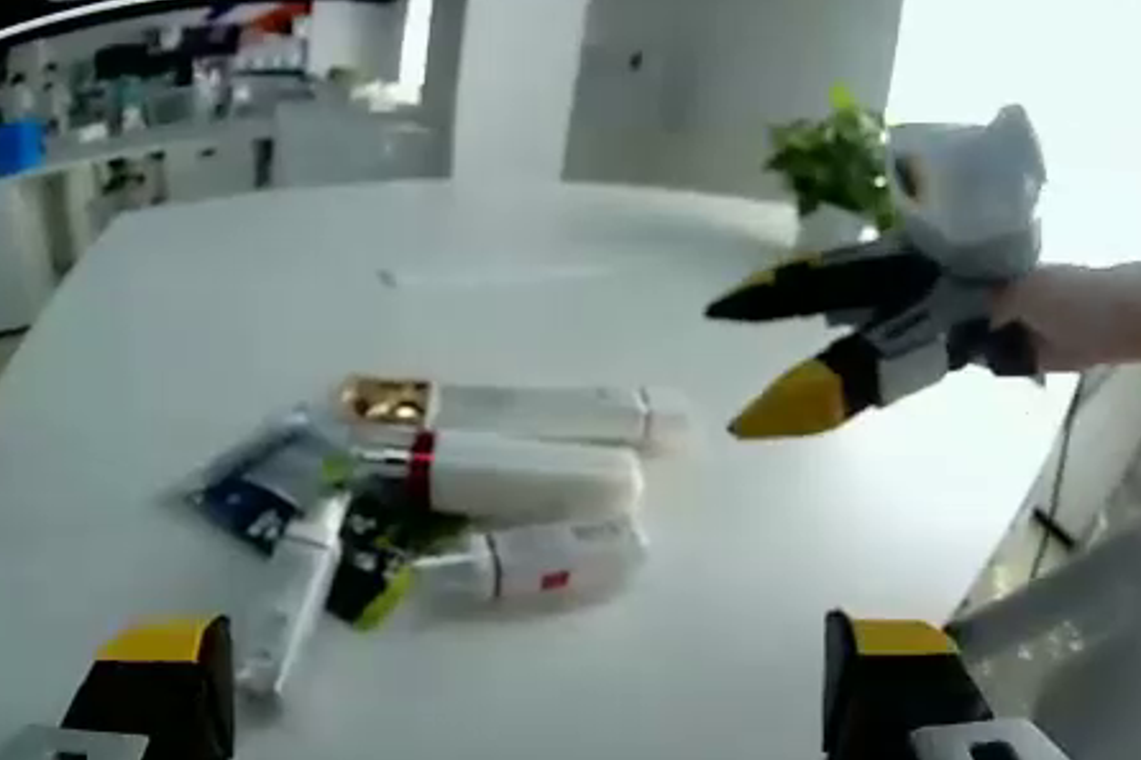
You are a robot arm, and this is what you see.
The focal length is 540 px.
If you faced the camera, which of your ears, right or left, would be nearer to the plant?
left

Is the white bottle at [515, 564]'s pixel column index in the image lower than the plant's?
yes

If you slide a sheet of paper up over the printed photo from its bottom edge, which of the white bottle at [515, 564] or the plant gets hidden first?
the white bottle

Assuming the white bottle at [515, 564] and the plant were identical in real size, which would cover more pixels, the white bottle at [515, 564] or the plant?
the white bottle

